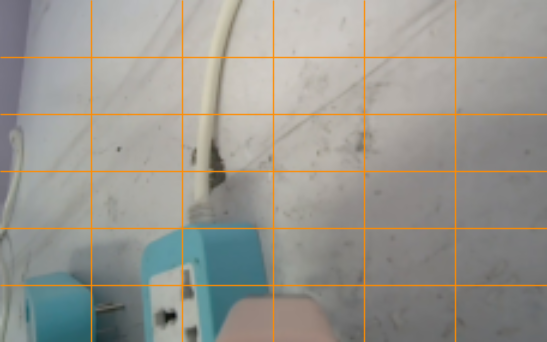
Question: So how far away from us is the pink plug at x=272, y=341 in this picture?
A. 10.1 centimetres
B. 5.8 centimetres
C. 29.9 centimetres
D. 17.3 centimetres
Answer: B

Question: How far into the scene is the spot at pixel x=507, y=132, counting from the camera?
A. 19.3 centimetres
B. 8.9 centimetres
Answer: B

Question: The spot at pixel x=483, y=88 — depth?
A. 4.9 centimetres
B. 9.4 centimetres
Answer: B

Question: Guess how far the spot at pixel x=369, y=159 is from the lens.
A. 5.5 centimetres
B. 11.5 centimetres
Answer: B

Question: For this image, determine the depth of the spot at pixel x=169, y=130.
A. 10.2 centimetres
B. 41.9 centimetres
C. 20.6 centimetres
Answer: C

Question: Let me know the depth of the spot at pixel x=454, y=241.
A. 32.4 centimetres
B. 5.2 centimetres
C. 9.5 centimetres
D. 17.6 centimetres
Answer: C

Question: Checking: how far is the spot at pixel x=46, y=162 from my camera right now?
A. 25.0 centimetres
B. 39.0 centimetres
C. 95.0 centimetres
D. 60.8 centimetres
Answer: B

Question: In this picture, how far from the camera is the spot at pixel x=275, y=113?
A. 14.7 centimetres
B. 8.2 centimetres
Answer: A

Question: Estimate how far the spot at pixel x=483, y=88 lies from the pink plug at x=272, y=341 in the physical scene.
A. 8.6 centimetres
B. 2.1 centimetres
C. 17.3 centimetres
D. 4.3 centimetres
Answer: A

